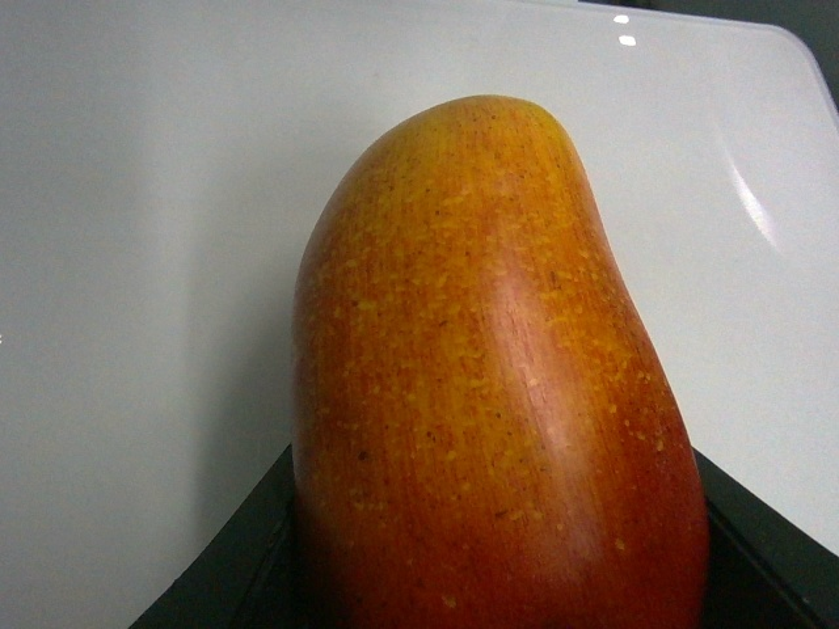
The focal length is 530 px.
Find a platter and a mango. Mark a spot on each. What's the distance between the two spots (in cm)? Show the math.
Platter: at (133, 197), depth: about 12.2 cm
Mango: at (485, 395), depth: about 5.9 cm
Difference across the image: about 8.5 cm
Depth difference = 12.2 - 5.9 = 6.3 cm
Total distance = sqrt(difference across the image^2 + depth difference^2) = sqrt(8.5^2 + 6.3^2) = 10.6 cm
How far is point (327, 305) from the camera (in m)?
0.068
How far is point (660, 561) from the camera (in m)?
0.062
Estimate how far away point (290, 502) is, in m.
0.074
